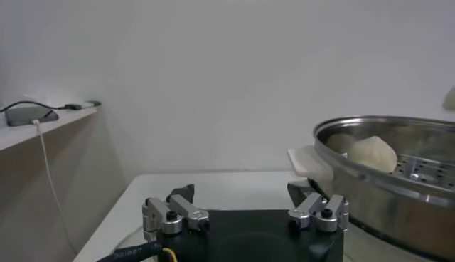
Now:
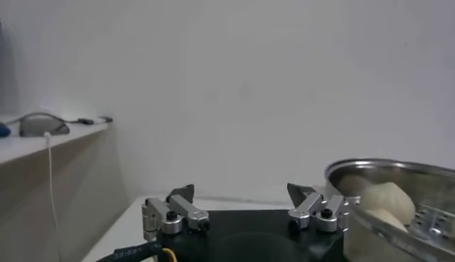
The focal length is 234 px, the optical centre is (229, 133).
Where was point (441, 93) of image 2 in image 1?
[421, 49]
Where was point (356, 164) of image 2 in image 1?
[342, 123]
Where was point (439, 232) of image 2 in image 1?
[418, 176]
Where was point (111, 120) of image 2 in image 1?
[99, 104]
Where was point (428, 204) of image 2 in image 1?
[409, 154]
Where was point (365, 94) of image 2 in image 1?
[349, 56]
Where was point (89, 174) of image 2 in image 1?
[84, 160]
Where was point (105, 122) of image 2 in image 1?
[93, 106]
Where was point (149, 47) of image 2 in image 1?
[129, 24]
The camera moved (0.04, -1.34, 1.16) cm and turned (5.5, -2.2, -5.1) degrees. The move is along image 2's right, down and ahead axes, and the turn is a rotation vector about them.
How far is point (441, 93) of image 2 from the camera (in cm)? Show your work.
In image 1: (421, 49)
Lens distortion: small
Without the rotation = (421, 49) rotated by (-5.5, 2.2, 5.1) degrees = (437, 89)
Parallax in x = 437 - 441 = -4 px, too small to triangulate
Estimated depth ≈ 60.4 cm
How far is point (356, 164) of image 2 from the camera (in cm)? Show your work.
In image 1: (342, 123)
Lens distortion: small
Without the rotation = (342, 123) rotated by (-5.5, 2.2, 5.1) degrees = (353, 156)
Parallax in y = 156 - 164 = -8 px, too small to triangulate
Estimated depth ≈ 40.7 cm
